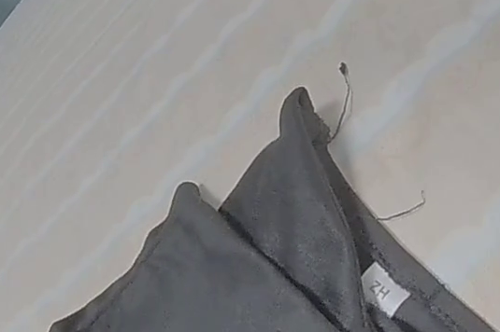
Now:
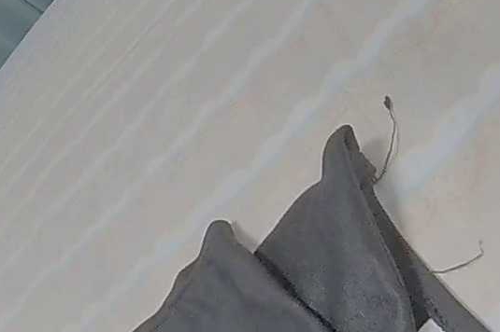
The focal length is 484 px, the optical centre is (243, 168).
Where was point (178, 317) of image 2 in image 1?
[147, 274]
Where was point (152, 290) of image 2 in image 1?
[124, 251]
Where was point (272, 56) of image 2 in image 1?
[240, 29]
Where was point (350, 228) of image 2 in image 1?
[302, 180]
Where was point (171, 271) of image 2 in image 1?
[142, 232]
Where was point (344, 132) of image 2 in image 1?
[299, 93]
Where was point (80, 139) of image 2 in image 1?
[59, 115]
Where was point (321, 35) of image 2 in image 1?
[285, 9]
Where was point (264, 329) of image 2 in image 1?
[225, 277]
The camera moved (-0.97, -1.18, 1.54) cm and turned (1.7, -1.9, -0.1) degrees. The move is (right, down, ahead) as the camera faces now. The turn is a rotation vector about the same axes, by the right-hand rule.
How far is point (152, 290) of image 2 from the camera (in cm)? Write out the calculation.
In image 1: (124, 251)
Lens distortion: small
Without the rotation = (124, 251) rotated by (-1.7, 1.9, 0.1) degrees = (140, 265)
Disparity in y = 265 - 290 = -25 px
Pixels from centre = 265 - 168 = 97 px
Depth = (focal length * move down - pixels from centre * move ahead) / disparity = (484 * (-1.18) - 97 * 1.54) / (-25) = (-571.12 - 149.38) / (-25) = -720.5 / (-25) = 28.8 cm
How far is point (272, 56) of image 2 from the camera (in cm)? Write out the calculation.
In image 1: (240, 29)
Lens distortion: small
Without the rotation = (240, 29) rotated by (-1.7, 1.9, 0.1) degrees = (256, 44)
Disparity in x = 256 - 272 = -16 px
Pixels from centre = 256 - 243 = 13 px
Depth = (focal length * move right - pixels from centre * move ahead) / disparity = (484 * (-0.97) - 13 * 1.54) / (-16) = (-469.48 - 20.02) / (-16) = -489.5 / (-16) = 30.6 cm
